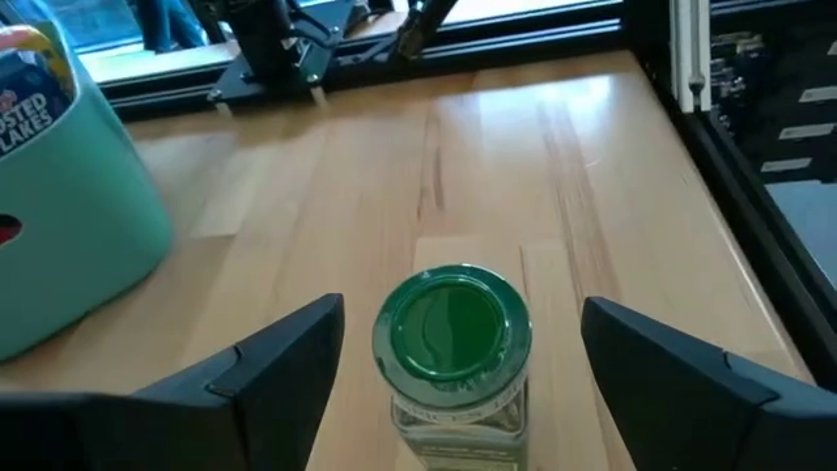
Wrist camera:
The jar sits 1 cm from the gripper's fingertips.
